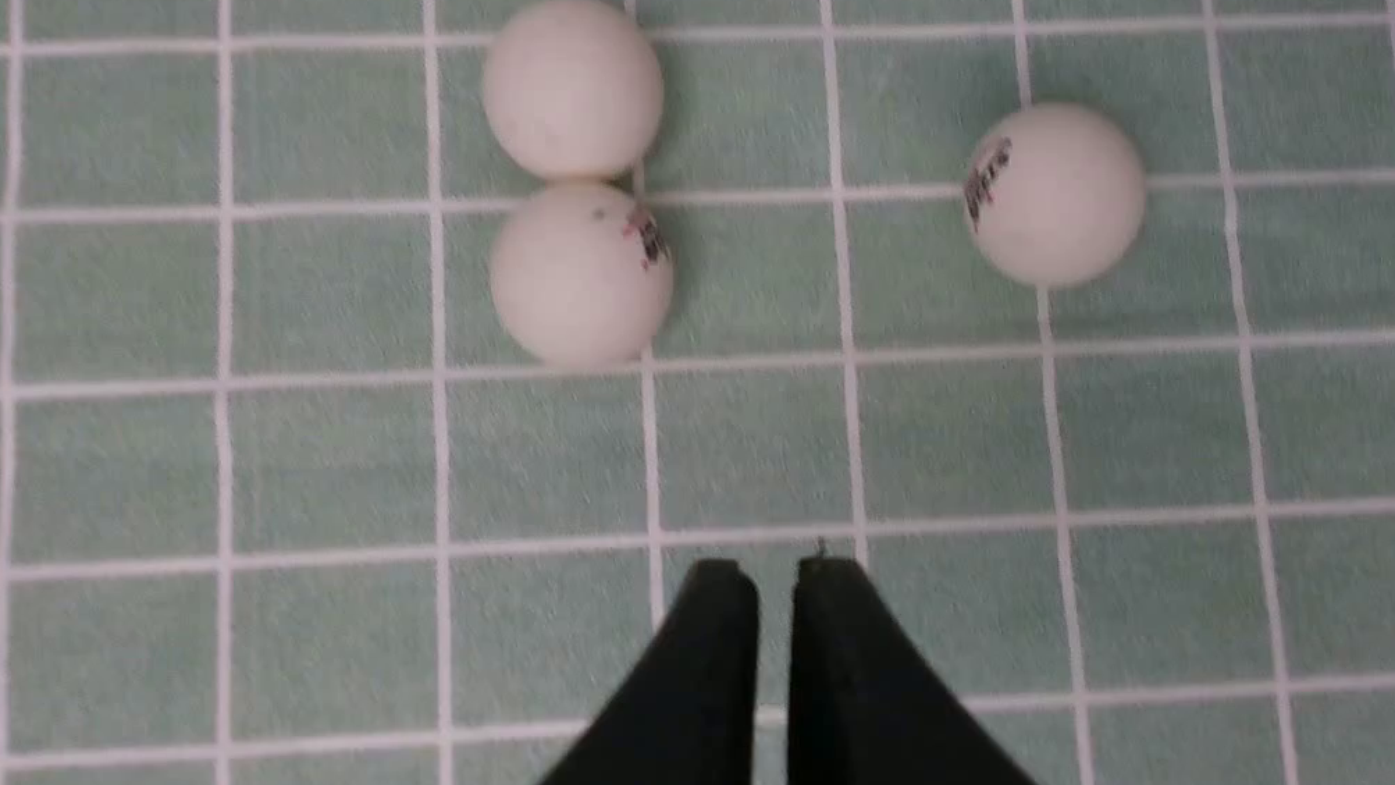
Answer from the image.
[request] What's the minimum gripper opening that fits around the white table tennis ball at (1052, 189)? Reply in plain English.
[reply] The estimated width of the white table tennis ball at (1052, 189) is 1.5 inches.
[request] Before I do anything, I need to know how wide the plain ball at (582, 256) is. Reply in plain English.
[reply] The plain ball at (582, 256) is approximately 1.5 inches in width.
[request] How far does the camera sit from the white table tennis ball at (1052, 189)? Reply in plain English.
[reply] The camera sees the white table tennis ball at (1052, 189) at a depth of 10.5 inches.
